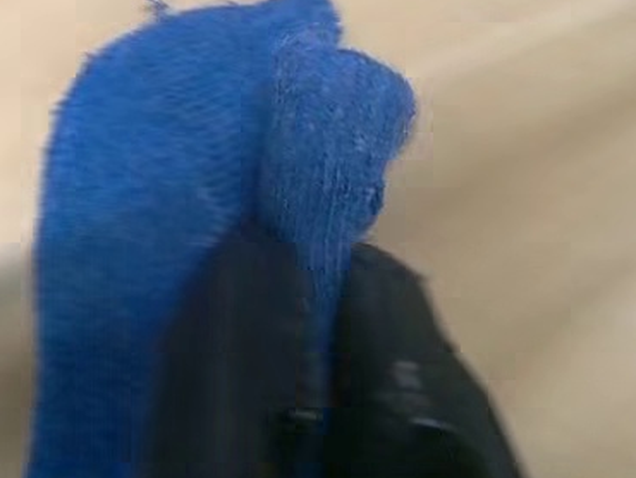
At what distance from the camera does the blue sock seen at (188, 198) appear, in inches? About 4 in
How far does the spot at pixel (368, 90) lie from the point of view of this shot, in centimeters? About 9 cm
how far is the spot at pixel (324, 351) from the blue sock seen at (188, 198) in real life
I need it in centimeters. About 3 cm
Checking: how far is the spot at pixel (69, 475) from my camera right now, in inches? About 3 in
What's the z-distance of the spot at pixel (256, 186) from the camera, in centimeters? About 9 cm
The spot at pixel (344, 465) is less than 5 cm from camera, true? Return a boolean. False
